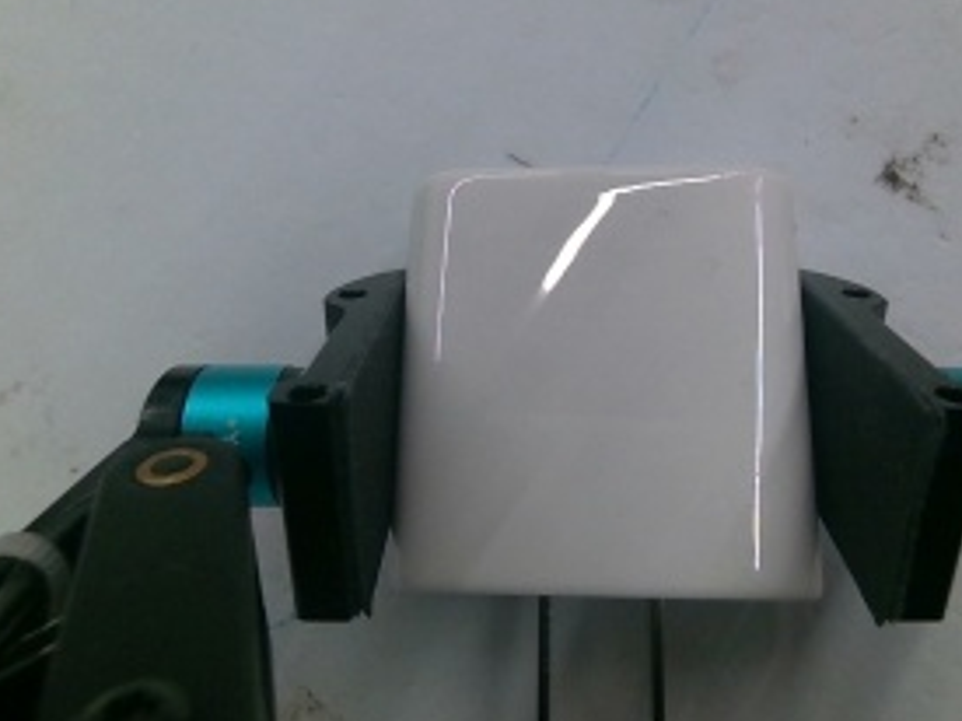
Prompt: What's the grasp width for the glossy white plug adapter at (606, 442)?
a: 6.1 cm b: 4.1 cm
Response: b

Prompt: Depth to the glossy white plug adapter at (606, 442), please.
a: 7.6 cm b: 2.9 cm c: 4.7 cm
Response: a

